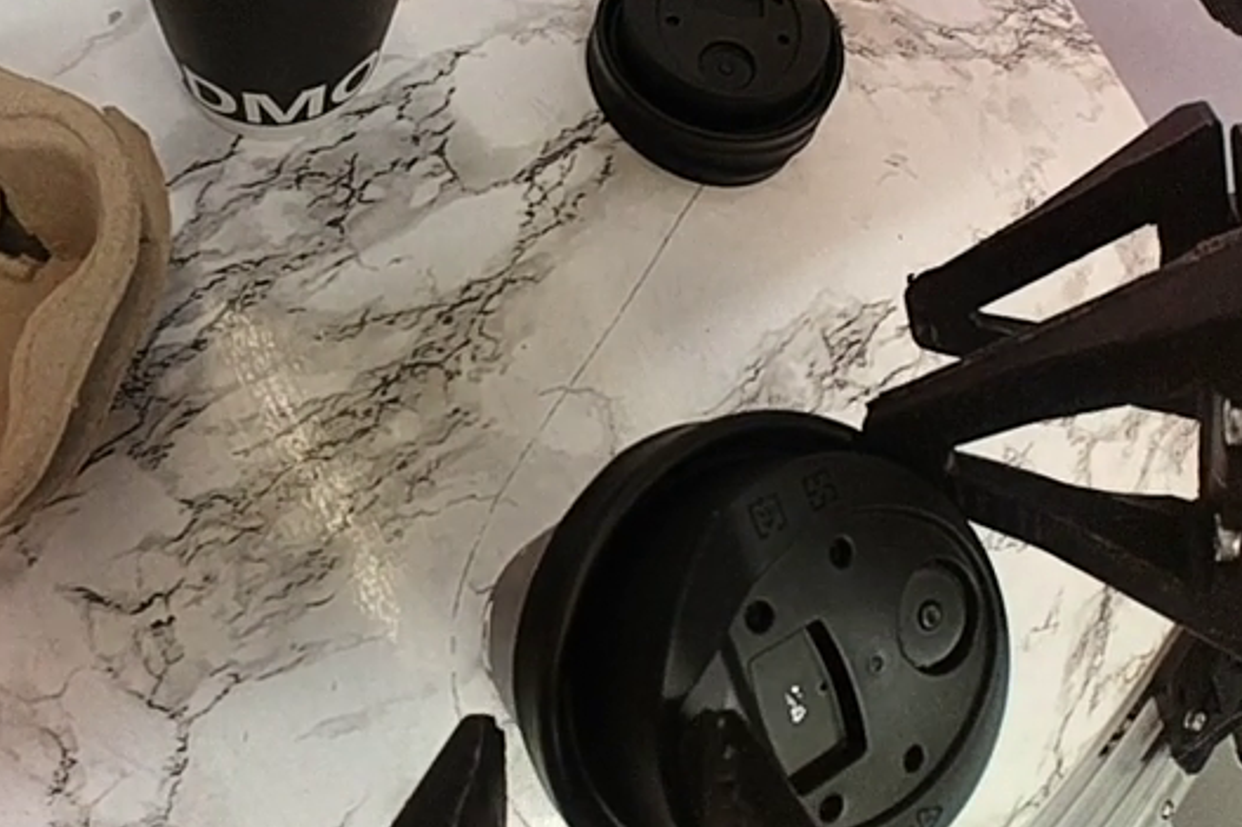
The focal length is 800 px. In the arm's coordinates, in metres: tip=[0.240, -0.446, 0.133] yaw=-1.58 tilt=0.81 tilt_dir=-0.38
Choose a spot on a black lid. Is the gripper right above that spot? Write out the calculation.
Black lid: at (712, 53)
Going straight down, the gripper lands at: (596, 745)
Error right in the picture: about 0.073 m
Error up in the picture: about 0.186 m
Picture right, in the arm's axes = (cos(yaw), sin(yaw)) = (cos(-1.58), sin(-1.58)) = (-0.009, -1.000)
Picture up, in the arm's axes = (-sin(yaw), cos(yaw)) = (1.000, -0.009)
Move = error right * picture right + error up * picture up = 0.073 * (-0.009, -1.000) + 0.186 * (1.000, -0.009) = (0.185, -0.075) m
Target = tip + move = (0.240, -0.446) + (0.185, -0.075) = (0.425, -0.521) m
Length of the move = sqrt(0.185^2 + (-0.075)^2) = 0.200 m
Lined up (within 0.02 m)? 0.200 >= 0.02, so no
